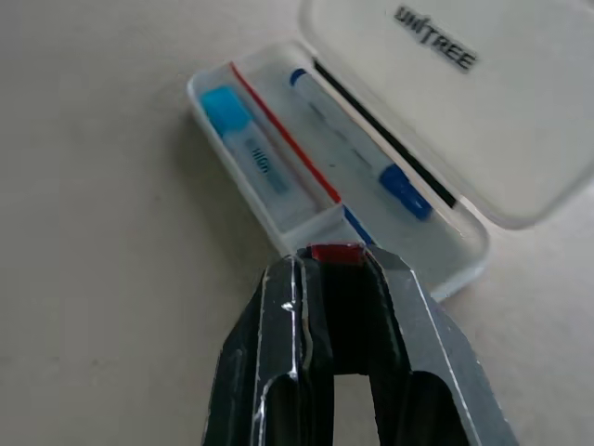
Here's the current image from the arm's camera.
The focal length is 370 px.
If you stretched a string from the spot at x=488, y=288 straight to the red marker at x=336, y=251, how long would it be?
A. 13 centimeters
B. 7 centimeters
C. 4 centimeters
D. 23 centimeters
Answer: A
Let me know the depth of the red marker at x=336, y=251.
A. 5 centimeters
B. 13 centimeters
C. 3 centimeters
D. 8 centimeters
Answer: D
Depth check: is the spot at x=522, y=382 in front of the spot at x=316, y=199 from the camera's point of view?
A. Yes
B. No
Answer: A
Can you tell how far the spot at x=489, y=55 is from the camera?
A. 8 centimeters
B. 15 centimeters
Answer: B
